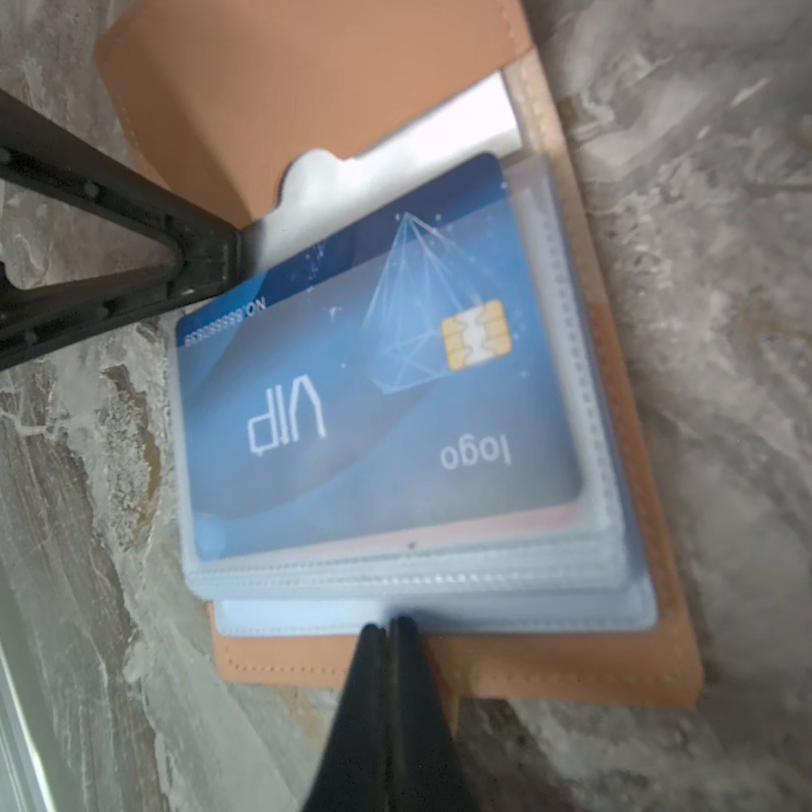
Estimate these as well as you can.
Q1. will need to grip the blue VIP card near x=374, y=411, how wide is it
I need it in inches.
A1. 2.1 in

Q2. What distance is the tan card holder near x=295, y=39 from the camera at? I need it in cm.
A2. 10.5 cm

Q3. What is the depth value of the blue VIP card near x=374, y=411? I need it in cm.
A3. 8.8 cm

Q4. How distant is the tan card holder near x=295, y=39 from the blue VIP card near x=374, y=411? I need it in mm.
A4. 76 mm

